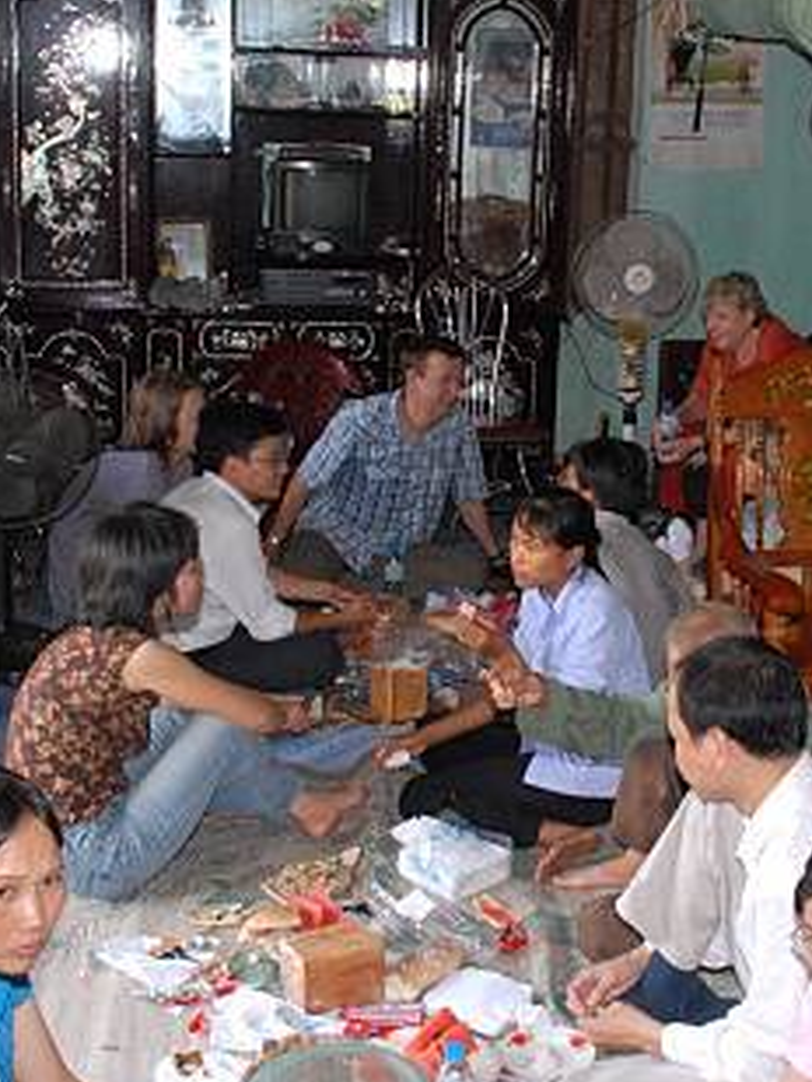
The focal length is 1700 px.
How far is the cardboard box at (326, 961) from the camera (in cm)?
326.4
